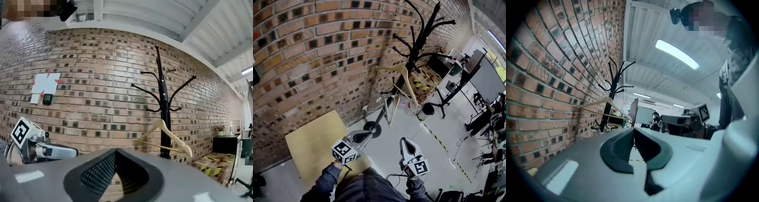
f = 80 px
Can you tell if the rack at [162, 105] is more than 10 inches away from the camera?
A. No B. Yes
B
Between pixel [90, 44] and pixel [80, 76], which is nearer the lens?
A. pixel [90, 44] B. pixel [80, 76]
B
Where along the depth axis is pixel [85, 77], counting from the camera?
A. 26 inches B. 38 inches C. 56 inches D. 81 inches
A
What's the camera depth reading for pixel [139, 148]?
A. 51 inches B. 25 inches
B
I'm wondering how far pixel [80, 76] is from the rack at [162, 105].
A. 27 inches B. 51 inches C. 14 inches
A
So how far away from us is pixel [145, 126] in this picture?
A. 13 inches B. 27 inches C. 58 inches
B
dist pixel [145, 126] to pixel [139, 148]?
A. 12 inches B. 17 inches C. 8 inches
C
